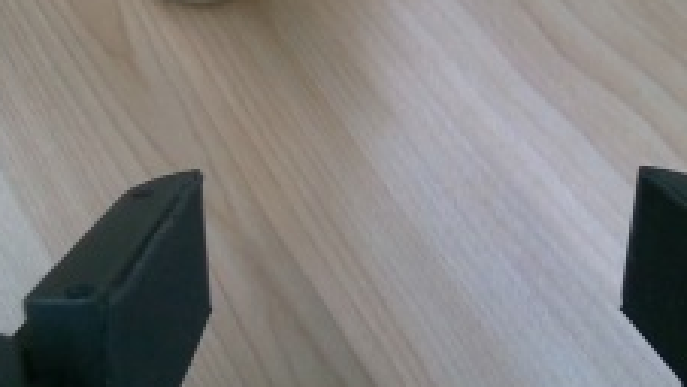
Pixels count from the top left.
- Give the depth of the spot at pixel 319,52 relative to the camera.
- Estimated at 7.1 inches.
- The spot at pixel 373,385 further away than the spot at pixel 512,83? Answer yes or no.
- No
- What depth would a depth sensor at the camera report for the spot at pixel 488,52?
- Looks like 7.4 inches.
